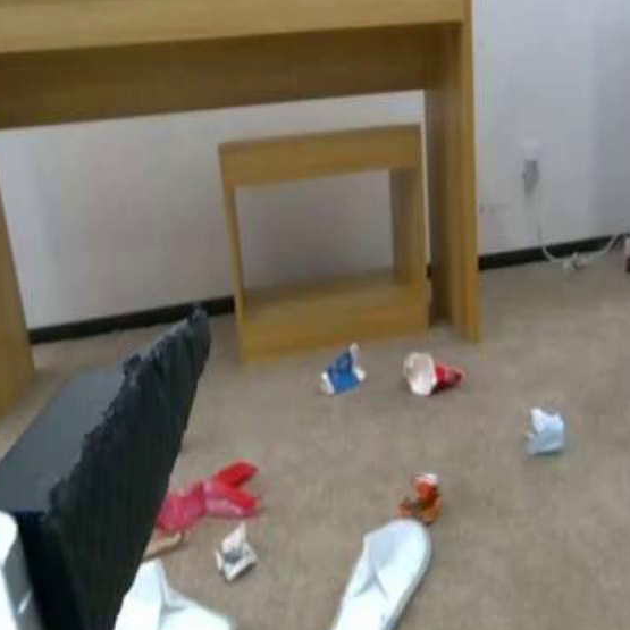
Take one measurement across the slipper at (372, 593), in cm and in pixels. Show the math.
Real span ≈ 9.4 cm
Endpoints: (346, 583), (406, 606)
Span in the image = sqrt((406 - 346)^2 + (606 - 583)^2) = 64 px
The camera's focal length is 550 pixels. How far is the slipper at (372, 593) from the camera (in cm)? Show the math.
Depth = focal length * real span / span in the image = 550 * 9.4 / 64 = 80.8 cm
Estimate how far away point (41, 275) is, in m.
1.874
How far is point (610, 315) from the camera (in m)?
1.721
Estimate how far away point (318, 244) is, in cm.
207.6
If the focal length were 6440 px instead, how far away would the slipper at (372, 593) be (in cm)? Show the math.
Depth = focal length * real span / span in the image = 6440 * 9.4 / 64 = 945.9 cm
